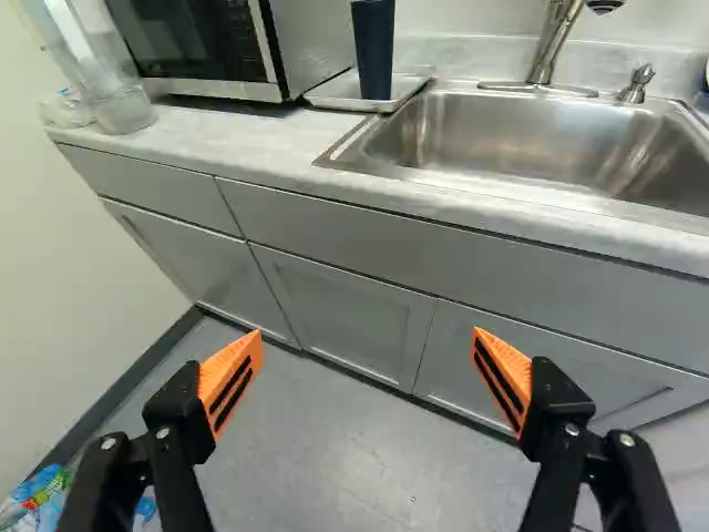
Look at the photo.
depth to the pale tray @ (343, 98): 61.4 centimeters.
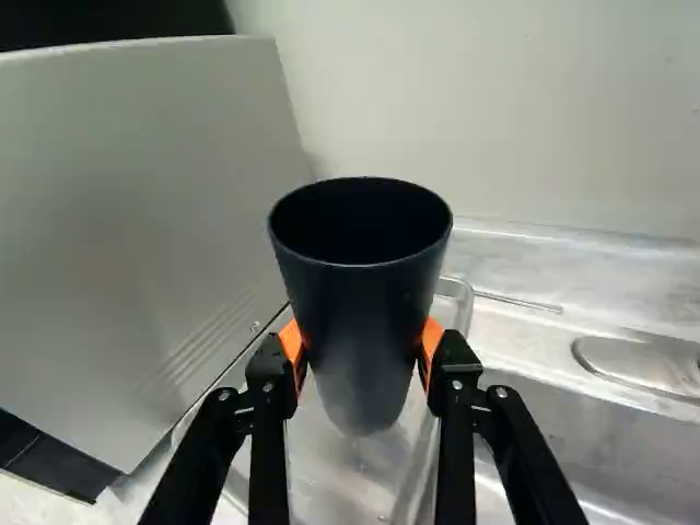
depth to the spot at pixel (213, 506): 9.7 centimeters.
